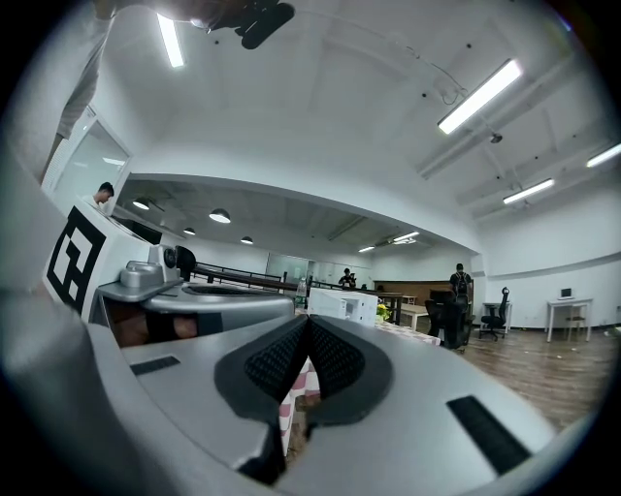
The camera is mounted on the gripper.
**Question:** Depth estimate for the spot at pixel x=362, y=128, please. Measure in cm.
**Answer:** I'd estimate 207.7 centimetres.

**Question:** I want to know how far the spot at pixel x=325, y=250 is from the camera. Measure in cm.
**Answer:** I'd estimate 674.3 centimetres.

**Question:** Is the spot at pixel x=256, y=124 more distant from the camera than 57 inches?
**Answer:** yes

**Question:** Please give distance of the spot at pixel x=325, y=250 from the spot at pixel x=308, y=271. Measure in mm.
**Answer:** Around 1270 millimetres.

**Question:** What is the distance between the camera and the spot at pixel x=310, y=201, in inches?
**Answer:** The depth is 78.2 inches.

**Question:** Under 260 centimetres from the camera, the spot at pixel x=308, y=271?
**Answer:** no

